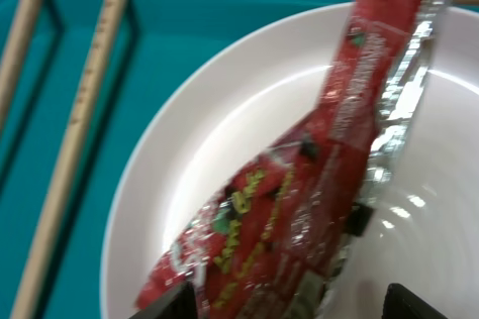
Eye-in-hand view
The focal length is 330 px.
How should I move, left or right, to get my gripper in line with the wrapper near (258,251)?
Left.

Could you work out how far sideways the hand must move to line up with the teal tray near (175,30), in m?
Left by 0.053 meters.

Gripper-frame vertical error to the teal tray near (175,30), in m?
Up by 0.071 meters.

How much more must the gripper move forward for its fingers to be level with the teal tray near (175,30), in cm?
9.4 centimeters.

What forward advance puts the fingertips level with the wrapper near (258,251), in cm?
2.0 centimeters.

